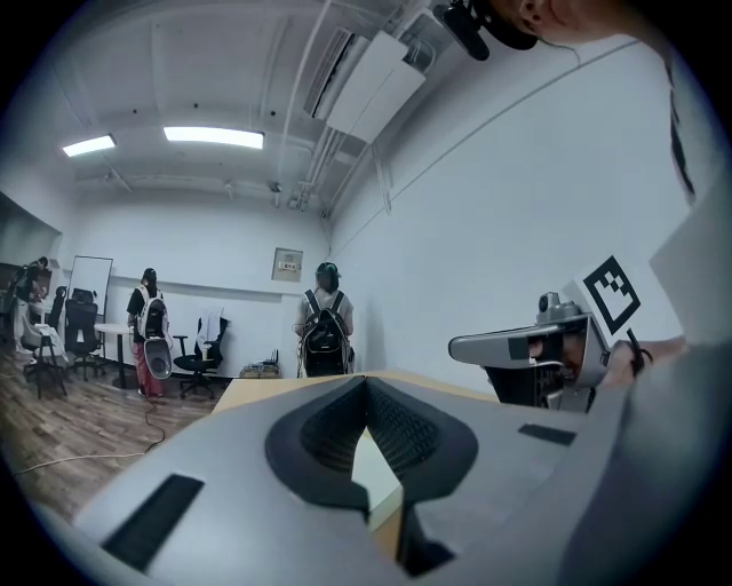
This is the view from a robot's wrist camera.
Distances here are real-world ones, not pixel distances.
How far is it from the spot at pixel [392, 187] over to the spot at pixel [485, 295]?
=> 133 cm
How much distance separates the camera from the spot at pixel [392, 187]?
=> 151 cm
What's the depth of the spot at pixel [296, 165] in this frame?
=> 220 cm
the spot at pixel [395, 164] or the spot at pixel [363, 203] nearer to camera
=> the spot at pixel [395, 164]
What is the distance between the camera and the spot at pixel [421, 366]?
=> 105 cm
